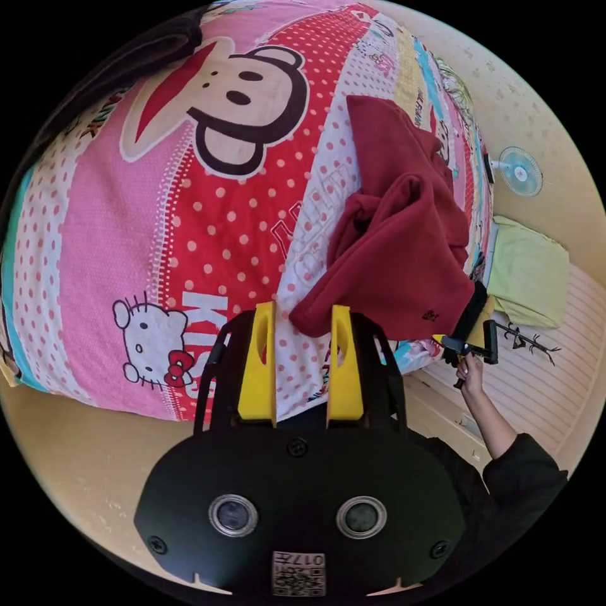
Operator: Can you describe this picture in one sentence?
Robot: A black gripper with yellow fingers is held over a colorful bed cover with cartoon characters, where a dark red piece of clothing lies, while a person's arm reaches in from the right holding another device.
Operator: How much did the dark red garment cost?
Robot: I can't tell its price from the photo.
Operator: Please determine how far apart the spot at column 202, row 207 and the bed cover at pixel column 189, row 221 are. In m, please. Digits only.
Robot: 0.014
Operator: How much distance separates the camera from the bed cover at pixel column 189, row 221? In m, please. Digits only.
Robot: 0.101
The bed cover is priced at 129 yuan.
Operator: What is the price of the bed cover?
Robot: 129 yuan
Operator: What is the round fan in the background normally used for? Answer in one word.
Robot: Cooling
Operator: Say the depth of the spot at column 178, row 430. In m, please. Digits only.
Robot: 0.657
